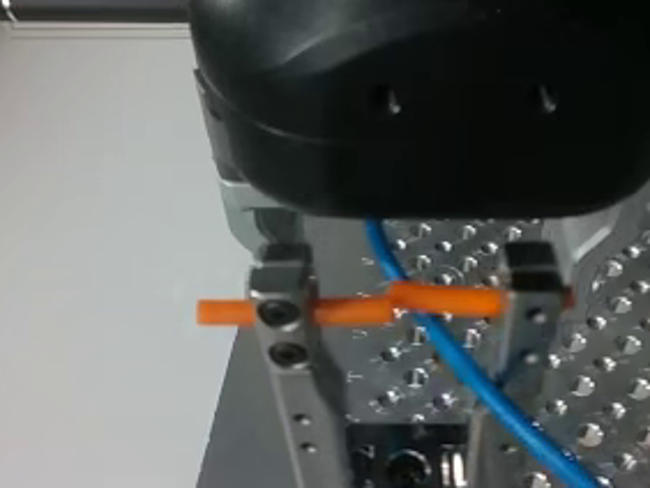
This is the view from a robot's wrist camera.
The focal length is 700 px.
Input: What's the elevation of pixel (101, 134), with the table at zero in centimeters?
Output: 0.0 cm
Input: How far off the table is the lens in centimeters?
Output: 22.5 cm
